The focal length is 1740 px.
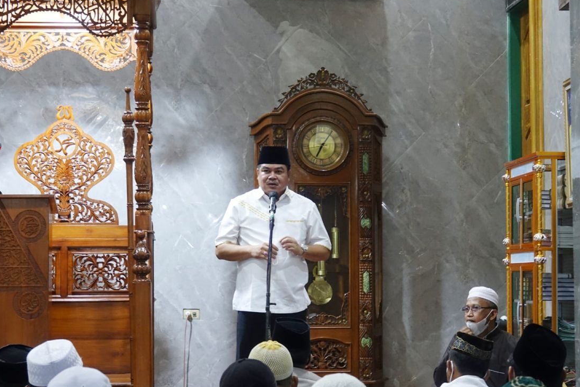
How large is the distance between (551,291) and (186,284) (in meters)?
3.86

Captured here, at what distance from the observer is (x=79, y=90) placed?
13238 mm

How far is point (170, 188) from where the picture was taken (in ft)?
43.7

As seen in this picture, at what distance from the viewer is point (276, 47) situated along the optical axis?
1357cm

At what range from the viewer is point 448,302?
1357cm

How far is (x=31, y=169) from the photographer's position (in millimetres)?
11482

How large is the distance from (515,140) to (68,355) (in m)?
8.65

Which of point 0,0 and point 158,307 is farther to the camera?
point 158,307

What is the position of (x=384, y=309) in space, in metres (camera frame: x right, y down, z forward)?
(0.73, 0.89, 13.46)

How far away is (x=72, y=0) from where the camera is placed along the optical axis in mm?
9550

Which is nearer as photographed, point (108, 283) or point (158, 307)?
point (108, 283)

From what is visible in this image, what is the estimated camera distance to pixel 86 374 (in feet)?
13.8

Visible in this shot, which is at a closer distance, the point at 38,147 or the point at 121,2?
the point at 121,2

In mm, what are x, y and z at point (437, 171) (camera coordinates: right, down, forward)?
(1161, -169, 13696)

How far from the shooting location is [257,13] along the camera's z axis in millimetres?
13566

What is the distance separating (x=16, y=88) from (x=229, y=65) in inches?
64.8

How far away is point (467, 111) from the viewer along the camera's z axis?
13.8m

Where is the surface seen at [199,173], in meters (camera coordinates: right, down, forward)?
(-0.69, -0.15, 13.37)

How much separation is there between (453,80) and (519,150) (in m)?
0.76

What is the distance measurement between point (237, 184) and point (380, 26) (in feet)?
5.60

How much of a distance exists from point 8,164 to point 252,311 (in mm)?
4197
